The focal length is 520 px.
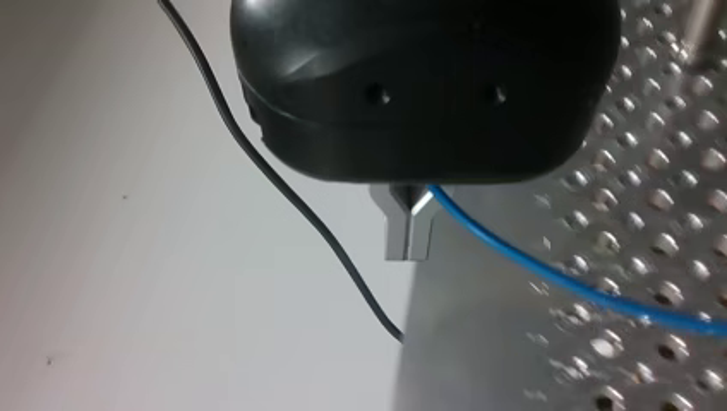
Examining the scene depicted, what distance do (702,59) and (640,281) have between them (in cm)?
11.4

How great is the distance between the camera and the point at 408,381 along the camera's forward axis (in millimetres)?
193

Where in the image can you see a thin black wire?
(283, 187)

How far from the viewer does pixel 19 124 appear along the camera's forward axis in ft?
4.25

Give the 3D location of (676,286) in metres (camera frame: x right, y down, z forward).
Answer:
(0.109, 0.023, 0.186)

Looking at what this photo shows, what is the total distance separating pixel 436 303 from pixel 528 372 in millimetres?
42

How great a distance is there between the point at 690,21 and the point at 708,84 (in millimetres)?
28

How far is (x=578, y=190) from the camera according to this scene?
0.21 meters

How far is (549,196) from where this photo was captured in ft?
0.71

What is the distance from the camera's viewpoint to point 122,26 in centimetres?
144.0

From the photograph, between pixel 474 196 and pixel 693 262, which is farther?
pixel 474 196

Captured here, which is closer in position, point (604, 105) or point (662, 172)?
point (662, 172)

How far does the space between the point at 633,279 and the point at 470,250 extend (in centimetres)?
6.0

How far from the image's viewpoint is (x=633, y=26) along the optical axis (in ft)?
0.82

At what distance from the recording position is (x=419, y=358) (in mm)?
196

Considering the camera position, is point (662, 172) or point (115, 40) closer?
point (662, 172)

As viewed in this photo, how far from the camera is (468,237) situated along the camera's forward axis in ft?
0.71

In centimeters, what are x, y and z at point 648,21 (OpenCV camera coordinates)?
(13.4, -9.6, 25.0)
